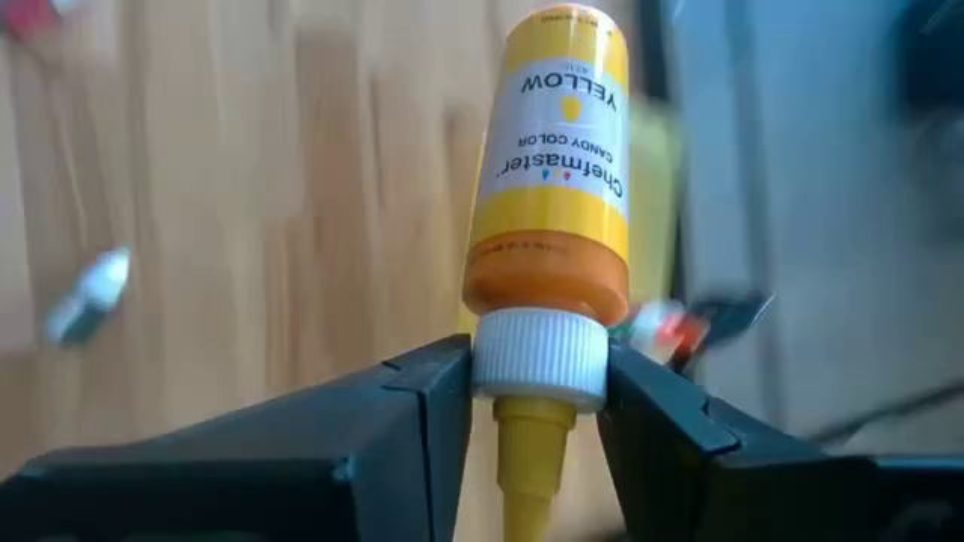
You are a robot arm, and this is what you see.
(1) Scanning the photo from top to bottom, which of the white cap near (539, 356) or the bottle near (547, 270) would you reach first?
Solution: The bottle
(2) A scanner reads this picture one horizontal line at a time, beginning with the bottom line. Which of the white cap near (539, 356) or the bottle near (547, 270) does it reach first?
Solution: The white cap
